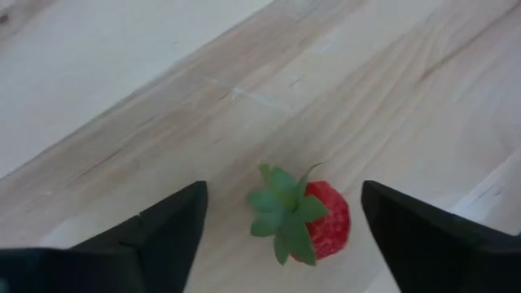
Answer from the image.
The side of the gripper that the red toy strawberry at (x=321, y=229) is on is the right.
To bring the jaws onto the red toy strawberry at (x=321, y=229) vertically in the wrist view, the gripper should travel 0.8cm down.
